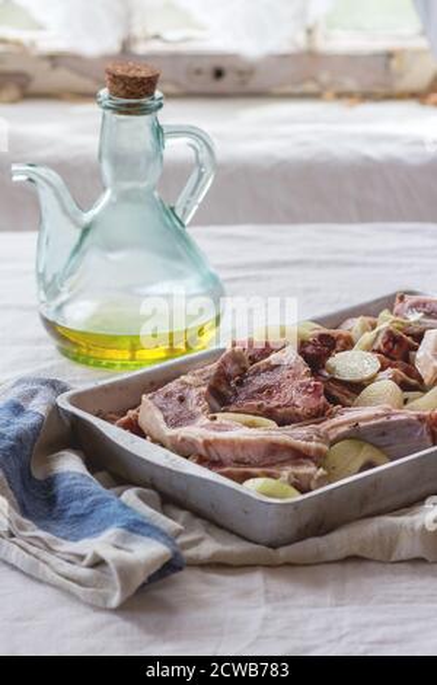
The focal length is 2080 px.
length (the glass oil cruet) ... 0.19 metres
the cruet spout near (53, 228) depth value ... 1.33 metres
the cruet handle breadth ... 0.04 metres
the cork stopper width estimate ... 0.03 metres
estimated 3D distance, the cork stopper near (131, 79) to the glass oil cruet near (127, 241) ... 0.11 metres
